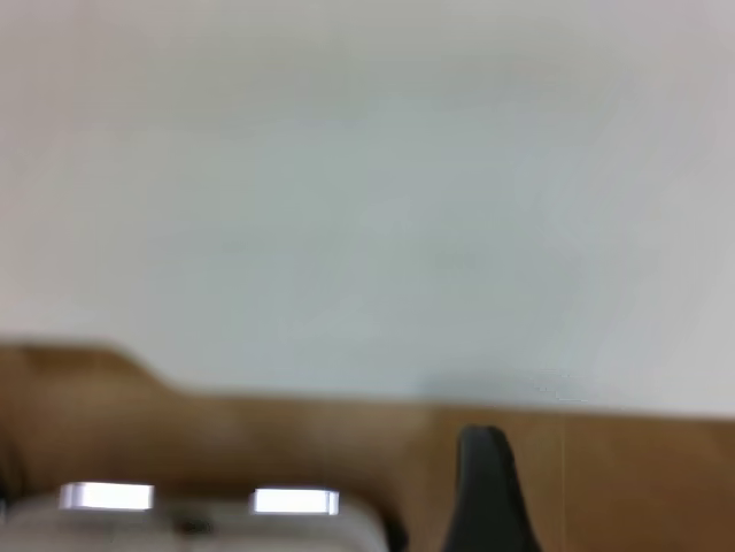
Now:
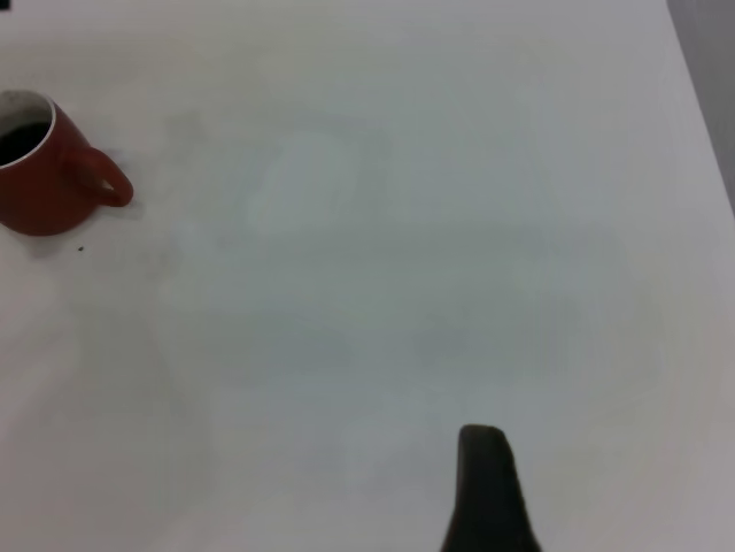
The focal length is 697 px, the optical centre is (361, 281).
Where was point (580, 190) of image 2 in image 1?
out of view
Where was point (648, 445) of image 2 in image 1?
[697, 259]
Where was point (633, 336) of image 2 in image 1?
[706, 133]
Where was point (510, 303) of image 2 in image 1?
[570, 83]
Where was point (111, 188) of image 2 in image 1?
out of view
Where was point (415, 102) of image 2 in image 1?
out of view
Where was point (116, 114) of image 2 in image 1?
out of view
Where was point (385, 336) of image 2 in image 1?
[419, 115]
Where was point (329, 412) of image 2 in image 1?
[349, 201]
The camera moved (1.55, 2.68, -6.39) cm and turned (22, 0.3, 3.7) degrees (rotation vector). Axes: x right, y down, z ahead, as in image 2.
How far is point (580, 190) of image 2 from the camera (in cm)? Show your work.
Same point in image 1: out of view, so can't triangulate
Depth ≈ 58.6 cm
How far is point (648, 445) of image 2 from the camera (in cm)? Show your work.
Same point in image 1: (697, 259)
Lens distortion: small
With the camera's turn undone = (697, 259) rotated by (-22, -0.3, -3.7) degrees = (719, 513)
Parallax in x = 719 - 648 = 71 px
Pixels from centre = 719 - 361 = 358 px
Depth = (focal length × move right - pixels from centre × move ahead) / parallax = (697 × 1.55 - 358 × (-6.39)) / 71 = (1080.35 - (-2287.62)) / 71 = 3367.97 / 71 = 47.4 cm
